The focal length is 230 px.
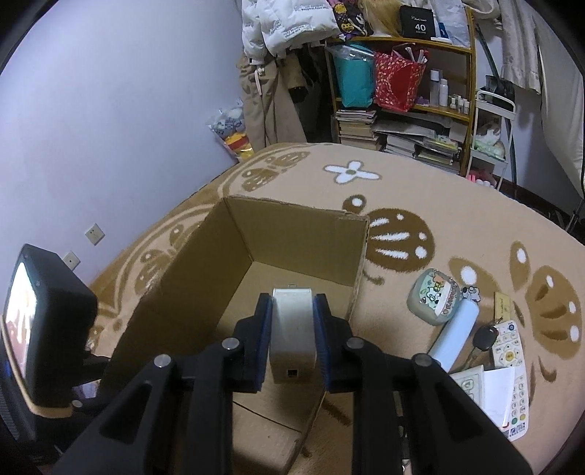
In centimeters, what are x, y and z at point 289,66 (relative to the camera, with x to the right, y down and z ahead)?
(-0.8, -86.0, 85.3)

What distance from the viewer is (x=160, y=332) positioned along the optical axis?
16.1 centimetres

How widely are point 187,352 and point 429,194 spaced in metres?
0.41

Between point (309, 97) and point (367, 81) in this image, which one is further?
point (309, 97)

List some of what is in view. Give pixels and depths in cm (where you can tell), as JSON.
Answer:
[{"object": "remote control", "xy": [510, 362]}, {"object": "open cardboard box", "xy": [293, 238], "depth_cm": 22.1}, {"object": "cartoon-printed tin", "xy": [435, 300], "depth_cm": 18.9}, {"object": "cluttered shelf", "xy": [410, 91], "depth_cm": 66.1}, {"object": "pale blue cylinder", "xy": [453, 336], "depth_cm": 16.3}, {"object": "white rectangular block", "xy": [293, 329], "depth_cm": 10.5}]

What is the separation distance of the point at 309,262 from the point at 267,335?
152mm

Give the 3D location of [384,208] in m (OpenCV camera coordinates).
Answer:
(0.141, -0.052, 0.319)

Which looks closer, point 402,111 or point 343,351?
point 343,351

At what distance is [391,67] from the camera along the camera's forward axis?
611 mm

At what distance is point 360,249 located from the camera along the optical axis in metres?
0.19

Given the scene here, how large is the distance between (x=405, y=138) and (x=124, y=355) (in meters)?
1.19

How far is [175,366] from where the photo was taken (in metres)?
0.06

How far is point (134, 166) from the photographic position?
871 mm

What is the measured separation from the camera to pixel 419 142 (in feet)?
2.83

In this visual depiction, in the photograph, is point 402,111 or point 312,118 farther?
point 312,118

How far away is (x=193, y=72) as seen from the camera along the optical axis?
86.0cm

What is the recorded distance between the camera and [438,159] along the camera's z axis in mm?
869

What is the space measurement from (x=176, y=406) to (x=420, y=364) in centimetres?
8.2
